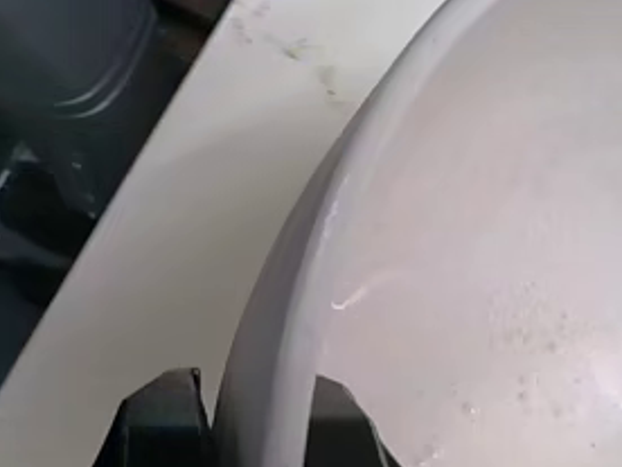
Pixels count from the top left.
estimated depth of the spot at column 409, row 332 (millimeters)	134
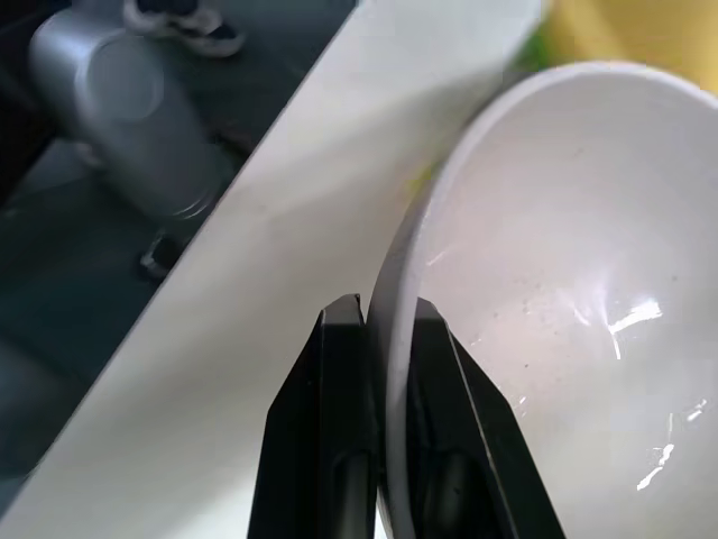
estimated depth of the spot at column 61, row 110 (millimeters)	310
